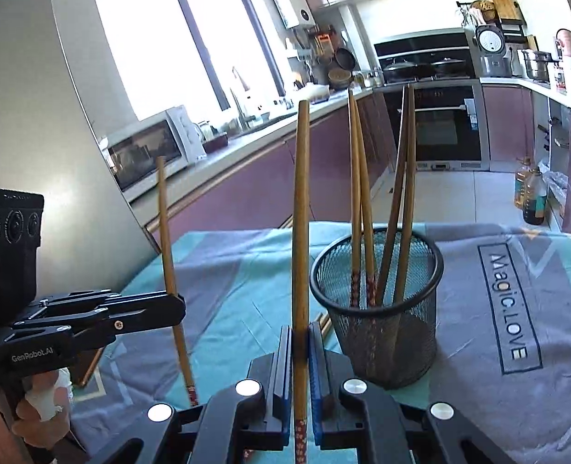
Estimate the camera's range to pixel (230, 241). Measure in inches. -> It's about 20.3 in away.
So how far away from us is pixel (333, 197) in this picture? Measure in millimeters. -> That's 1534 mm.
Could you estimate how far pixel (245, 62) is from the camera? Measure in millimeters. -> Approximately 1954 mm.
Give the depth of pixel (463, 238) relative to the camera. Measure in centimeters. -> Estimated at 28.9 cm.
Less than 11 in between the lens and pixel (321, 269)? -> yes
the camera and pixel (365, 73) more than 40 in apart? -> yes
